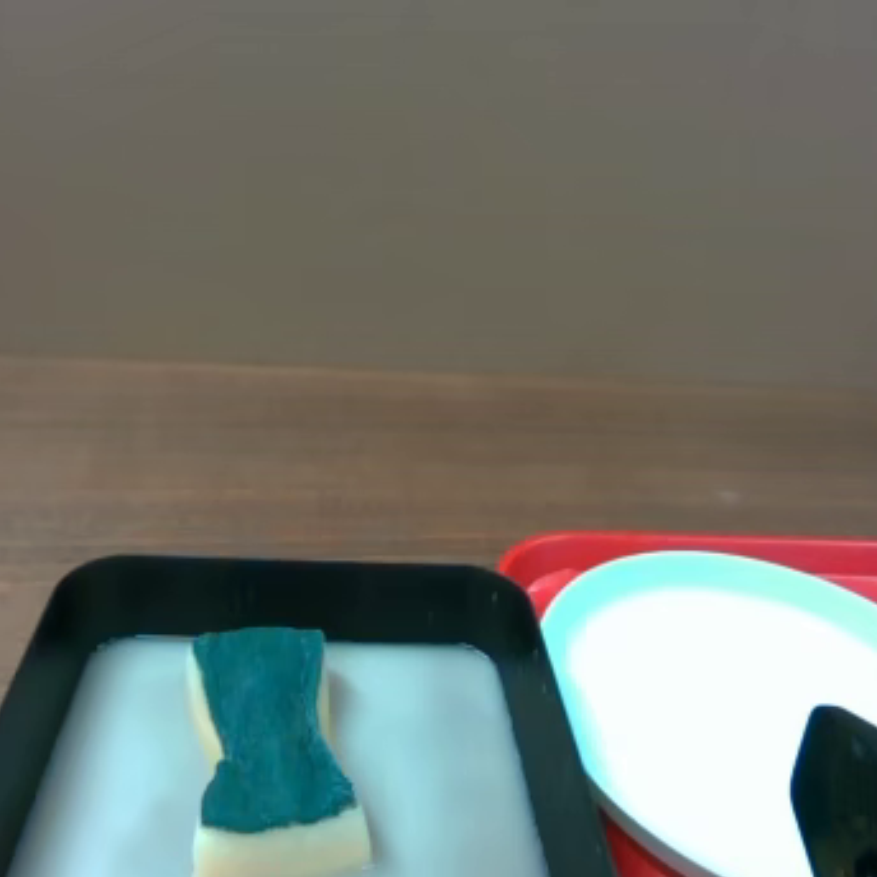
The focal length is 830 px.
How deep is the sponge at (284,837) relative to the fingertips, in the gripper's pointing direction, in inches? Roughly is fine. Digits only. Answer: 4
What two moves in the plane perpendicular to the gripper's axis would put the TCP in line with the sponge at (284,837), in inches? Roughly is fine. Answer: left by 1, down by 5
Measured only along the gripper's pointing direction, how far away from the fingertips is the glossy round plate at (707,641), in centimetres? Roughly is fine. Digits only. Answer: 23
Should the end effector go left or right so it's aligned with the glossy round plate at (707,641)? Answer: right
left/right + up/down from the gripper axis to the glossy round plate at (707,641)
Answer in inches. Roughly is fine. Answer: right by 6, down by 7
